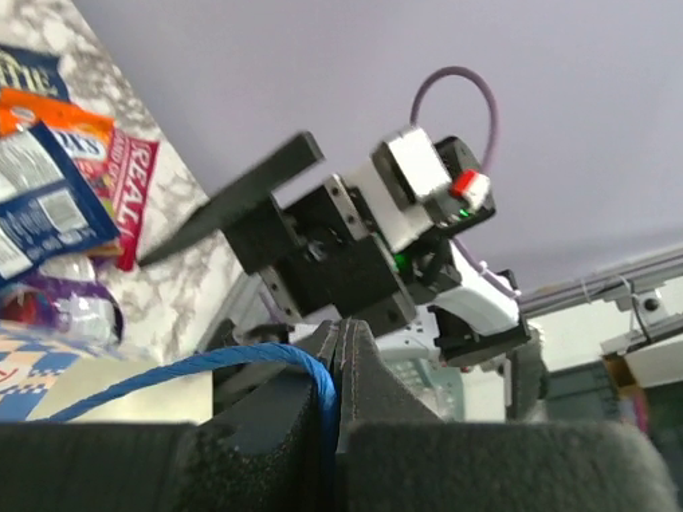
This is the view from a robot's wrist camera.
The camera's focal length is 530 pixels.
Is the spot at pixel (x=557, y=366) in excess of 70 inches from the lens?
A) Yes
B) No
A)

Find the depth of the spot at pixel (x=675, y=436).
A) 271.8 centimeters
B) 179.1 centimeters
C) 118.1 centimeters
A)

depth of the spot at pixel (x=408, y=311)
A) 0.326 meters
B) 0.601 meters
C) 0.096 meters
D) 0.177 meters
A)

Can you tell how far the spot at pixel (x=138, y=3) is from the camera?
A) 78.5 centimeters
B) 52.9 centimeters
A)

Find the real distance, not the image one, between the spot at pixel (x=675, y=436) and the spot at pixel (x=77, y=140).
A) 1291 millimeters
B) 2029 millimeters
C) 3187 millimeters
C)

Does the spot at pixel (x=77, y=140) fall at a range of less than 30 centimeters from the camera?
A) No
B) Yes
A)

